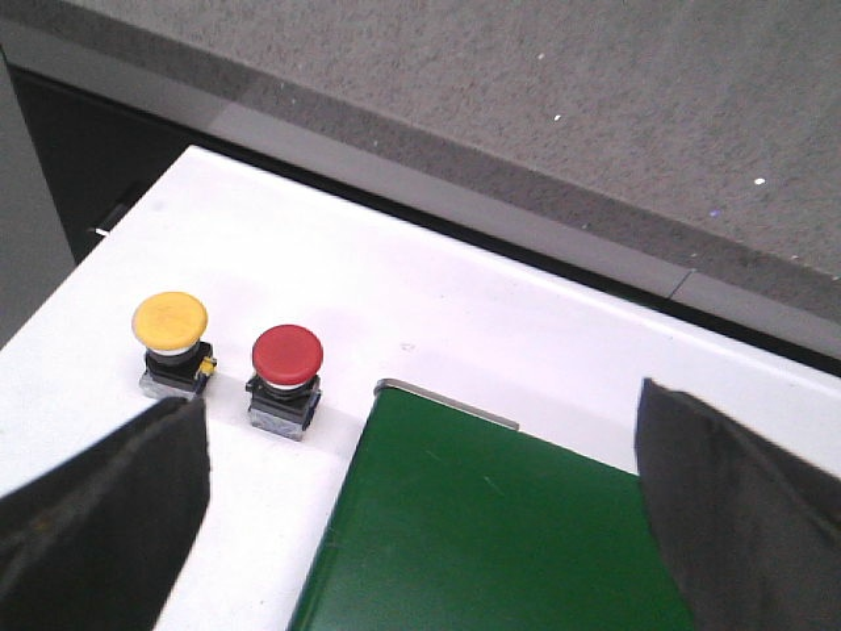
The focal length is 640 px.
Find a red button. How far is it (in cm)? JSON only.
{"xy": [287, 355], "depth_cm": 35.0}
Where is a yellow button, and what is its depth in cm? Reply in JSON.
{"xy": [171, 321], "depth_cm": 34.8}
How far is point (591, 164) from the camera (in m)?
0.47
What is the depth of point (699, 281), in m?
0.49
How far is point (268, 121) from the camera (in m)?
0.51
